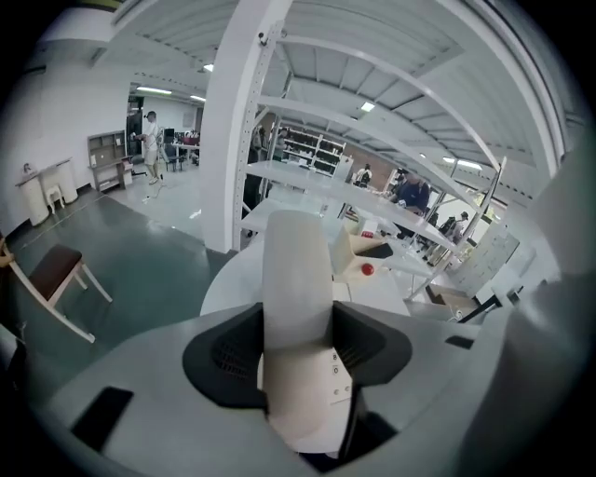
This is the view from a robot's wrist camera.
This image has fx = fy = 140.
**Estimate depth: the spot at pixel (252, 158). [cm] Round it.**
123 centimeters

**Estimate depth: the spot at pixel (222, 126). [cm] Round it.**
61 centimeters

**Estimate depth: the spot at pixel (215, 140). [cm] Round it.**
65 centimeters

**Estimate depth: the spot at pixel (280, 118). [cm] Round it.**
104 centimeters

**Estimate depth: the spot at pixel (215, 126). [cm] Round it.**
61 centimeters

